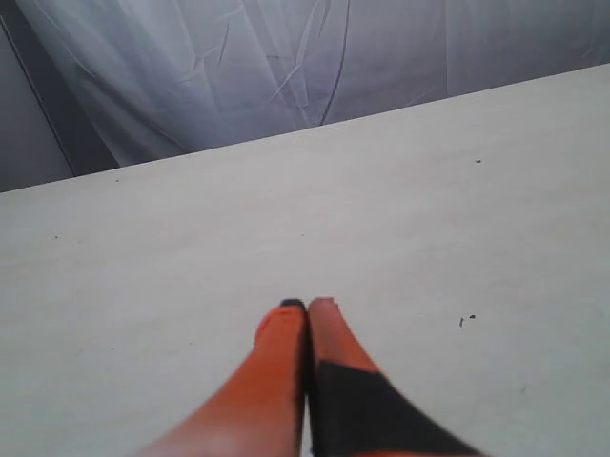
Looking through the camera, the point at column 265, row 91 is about 31.7 inches away.
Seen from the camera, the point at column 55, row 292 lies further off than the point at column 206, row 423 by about 15.6 inches.
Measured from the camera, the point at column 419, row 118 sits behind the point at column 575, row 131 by 4.3 inches.
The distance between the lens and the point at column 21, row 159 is 34.1 inches.
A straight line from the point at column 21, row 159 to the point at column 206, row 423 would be 37.5 inches long.
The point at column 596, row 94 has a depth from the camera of 25.6 inches.
